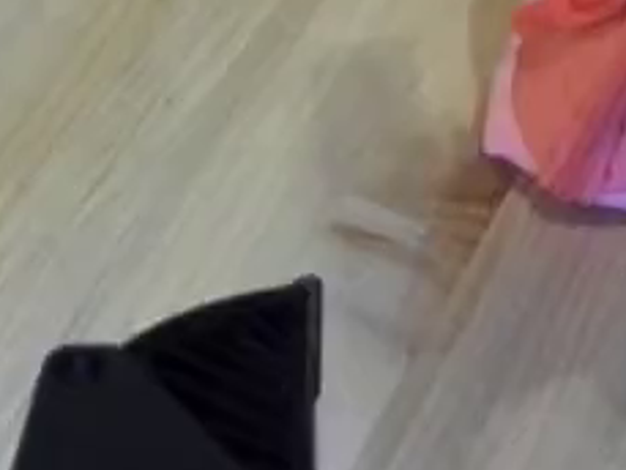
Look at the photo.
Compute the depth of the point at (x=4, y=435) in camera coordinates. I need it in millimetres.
The point at (x=4, y=435) sits about 296 millimetres away.

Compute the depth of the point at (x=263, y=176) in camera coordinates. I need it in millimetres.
The point at (x=263, y=176) sits about 329 millimetres away.

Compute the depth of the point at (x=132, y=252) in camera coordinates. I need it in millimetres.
The point at (x=132, y=252) sits about 319 millimetres away.

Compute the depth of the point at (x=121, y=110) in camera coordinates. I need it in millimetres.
The point at (x=121, y=110) sits about 343 millimetres away.

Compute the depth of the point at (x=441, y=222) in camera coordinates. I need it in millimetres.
The point at (x=441, y=222) sits about 318 millimetres away.

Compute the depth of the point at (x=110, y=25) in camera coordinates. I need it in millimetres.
The point at (x=110, y=25) sits about 359 millimetres away.

